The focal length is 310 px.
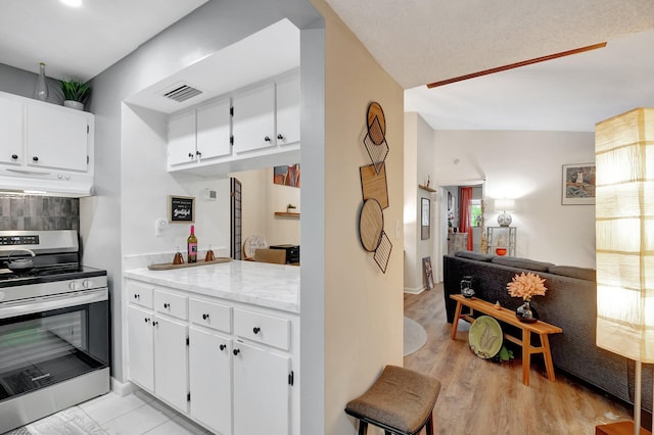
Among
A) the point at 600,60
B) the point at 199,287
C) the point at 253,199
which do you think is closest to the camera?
the point at 199,287

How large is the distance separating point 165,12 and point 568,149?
6787mm

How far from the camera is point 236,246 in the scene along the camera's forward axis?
425cm

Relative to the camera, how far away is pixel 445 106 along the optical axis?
5184 millimetres

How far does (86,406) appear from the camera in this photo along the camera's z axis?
7.52ft

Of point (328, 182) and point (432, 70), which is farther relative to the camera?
point (432, 70)

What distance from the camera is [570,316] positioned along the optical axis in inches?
101

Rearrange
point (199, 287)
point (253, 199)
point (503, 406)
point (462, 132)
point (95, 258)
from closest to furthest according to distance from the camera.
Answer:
point (199, 287) → point (503, 406) → point (95, 258) → point (253, 199) → point (462, 132)

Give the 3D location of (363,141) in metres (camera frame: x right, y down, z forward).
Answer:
(0.18, -0.39, 1.60)

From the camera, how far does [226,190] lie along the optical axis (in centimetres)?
309

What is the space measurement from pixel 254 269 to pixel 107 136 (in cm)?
164

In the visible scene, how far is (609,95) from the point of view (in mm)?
4125

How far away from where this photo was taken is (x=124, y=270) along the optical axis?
2.41m

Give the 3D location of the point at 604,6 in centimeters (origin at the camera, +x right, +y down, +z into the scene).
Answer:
(110, -84, 124)

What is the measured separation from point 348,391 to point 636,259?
125 centimetres

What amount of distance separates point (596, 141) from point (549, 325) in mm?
1998

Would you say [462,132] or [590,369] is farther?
[462,132]

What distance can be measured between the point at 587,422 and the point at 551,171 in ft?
17.0

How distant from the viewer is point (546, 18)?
1.33 meters

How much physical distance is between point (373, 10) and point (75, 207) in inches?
121

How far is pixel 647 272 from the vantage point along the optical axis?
112 centimetres

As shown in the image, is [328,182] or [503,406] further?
[503,406]

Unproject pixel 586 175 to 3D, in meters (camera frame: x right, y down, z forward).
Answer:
(4.70, -0.77, 5.69)
